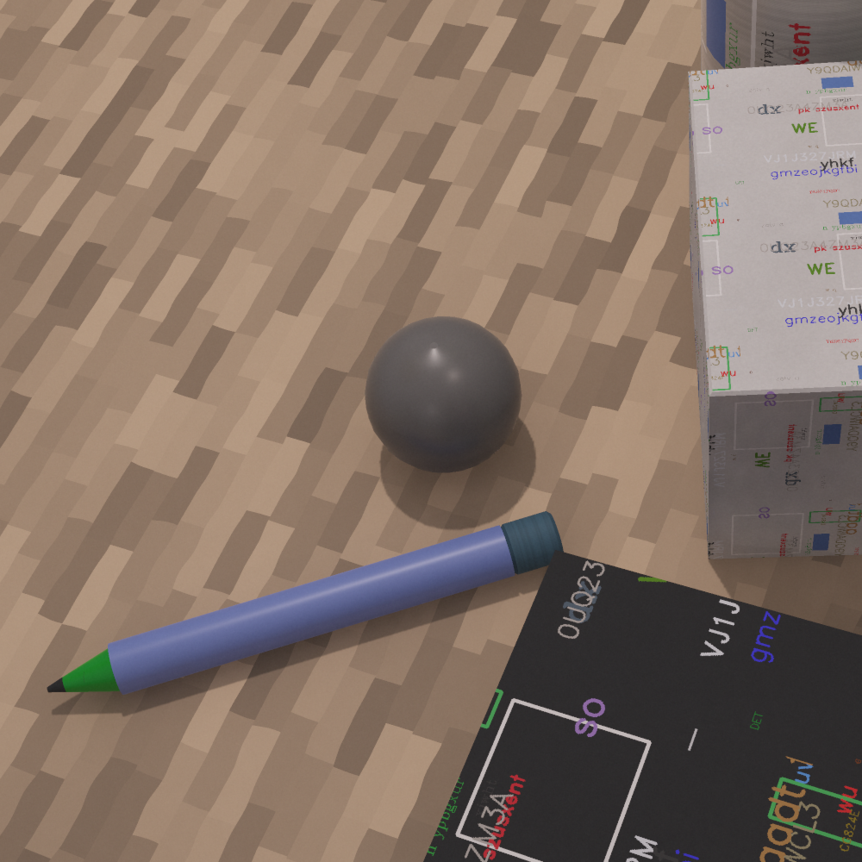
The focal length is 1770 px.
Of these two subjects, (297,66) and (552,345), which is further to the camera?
(297,66)

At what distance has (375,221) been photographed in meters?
0.59

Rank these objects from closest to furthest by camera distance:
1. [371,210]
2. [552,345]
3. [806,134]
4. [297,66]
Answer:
1. [806,134]
2. [552,345]
3. [371,210]
4. [297,66]

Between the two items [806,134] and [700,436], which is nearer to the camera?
[806,134]

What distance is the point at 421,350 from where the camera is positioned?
49.4 centimetres

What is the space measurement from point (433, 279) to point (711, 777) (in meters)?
0.20

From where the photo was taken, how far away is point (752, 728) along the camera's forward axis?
438 mm

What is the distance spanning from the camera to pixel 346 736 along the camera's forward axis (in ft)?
1.56

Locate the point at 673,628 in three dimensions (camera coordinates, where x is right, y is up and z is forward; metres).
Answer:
(0.063, -0.051, 0.457)

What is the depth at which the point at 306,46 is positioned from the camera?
642 mm

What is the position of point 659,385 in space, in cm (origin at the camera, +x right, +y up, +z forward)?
(6.9, 1.4, 53.3)

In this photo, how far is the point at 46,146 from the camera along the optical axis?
24.71 inches

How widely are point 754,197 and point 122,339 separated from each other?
0.700 ft

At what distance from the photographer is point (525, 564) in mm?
491

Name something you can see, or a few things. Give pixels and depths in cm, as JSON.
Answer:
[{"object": "ball", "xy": [443, 394], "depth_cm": 48.9}]

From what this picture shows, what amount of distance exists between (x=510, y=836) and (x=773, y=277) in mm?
155

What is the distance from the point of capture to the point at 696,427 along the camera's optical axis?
52.2 centimetres

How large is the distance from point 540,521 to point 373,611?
5.3 centimetres
